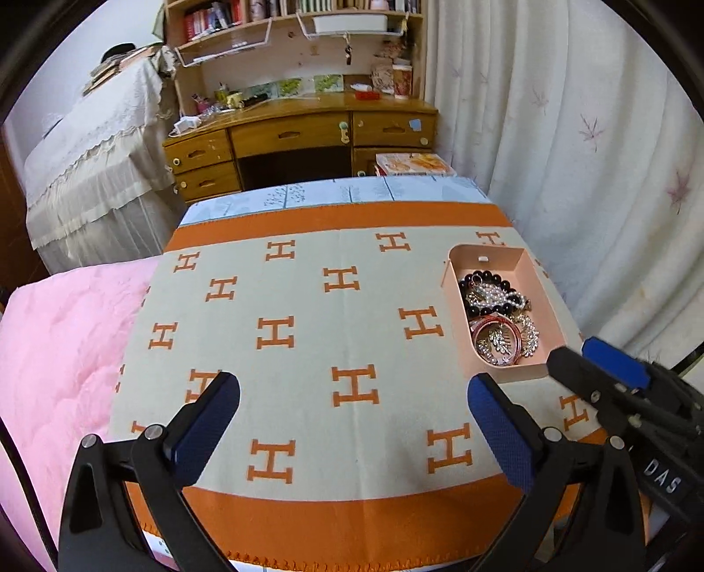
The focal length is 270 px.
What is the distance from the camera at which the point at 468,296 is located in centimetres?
33.3

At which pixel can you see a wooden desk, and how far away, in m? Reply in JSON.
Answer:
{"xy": [304, 132], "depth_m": 0.920}

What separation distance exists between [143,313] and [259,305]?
21.3 cm

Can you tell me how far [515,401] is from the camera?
24.5 cm

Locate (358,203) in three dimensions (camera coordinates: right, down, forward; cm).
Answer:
(1.5, -18.0, 48.6)

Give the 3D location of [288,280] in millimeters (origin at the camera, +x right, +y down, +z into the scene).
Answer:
(-86, -26, 368)

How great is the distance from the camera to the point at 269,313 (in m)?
0.33

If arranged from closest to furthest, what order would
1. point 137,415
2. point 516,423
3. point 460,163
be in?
point 516,423 → point 137,415 → point 460,163

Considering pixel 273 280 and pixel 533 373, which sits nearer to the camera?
pixel 533 373

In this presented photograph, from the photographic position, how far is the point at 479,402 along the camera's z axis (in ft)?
0.32

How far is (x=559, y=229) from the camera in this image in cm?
40.5

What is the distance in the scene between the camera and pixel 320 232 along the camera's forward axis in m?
0.43

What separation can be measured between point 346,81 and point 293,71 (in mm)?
302

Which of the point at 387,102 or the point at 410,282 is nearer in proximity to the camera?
the point at 410,282

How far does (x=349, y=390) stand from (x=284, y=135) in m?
1.03

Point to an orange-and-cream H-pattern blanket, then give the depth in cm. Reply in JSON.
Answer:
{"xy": [308, 317], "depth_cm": 32.8}

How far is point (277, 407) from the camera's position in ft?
0.85

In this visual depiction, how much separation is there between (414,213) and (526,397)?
353 millimetres

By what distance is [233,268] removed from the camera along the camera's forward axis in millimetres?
389
